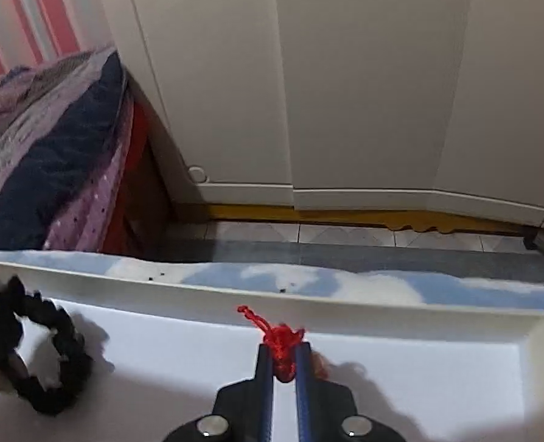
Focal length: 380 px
the spot at pixel 527,46 distance to camera (centimeters):
61.4
the spot at pixel 332,263 depth (centimeters):
108.2
the spot at pixel 364,133 range from camera (centimeters):
89.3
the spot at pixel 368,393 compared to the spot at pixel 28,350, nearer:
spot at pixel 368,393
range to the spot at pixel 60,102 (centimeters):
83.6
the spot at pixel 449,2 distance from viewpoint (centimeters):
60.2
line length the spot at pixel 368,393 to the spot at pixel 60,102 (centimeters):
99.1
